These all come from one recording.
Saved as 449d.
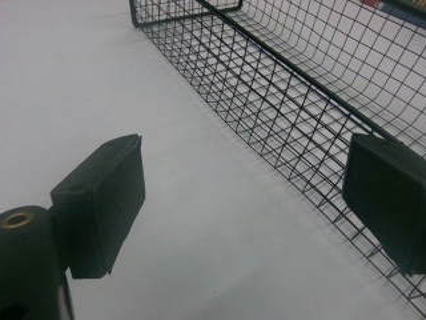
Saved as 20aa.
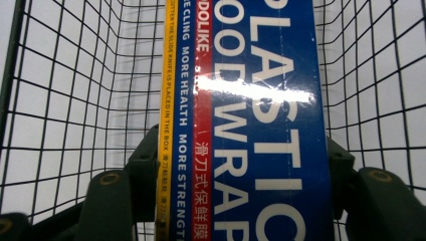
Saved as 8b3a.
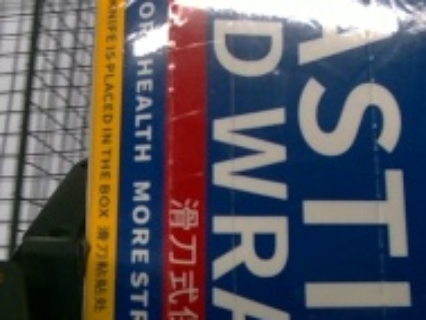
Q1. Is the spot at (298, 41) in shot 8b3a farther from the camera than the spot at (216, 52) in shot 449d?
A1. No

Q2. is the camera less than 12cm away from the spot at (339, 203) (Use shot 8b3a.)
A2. Yes

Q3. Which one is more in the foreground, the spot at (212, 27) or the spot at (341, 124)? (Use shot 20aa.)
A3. spot at (212, 27)

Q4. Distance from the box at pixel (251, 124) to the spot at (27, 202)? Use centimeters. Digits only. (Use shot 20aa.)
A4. 18

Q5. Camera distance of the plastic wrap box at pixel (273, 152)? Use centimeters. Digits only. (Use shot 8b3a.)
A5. 6

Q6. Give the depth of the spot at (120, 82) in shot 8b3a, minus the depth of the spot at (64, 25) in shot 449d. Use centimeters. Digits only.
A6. -25

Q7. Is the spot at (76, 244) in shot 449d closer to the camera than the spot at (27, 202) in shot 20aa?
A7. Yes

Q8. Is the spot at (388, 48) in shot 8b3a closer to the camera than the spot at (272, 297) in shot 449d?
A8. Yes

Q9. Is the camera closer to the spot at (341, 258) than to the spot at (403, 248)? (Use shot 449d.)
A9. No

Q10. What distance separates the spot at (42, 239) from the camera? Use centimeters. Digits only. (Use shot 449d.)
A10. 6

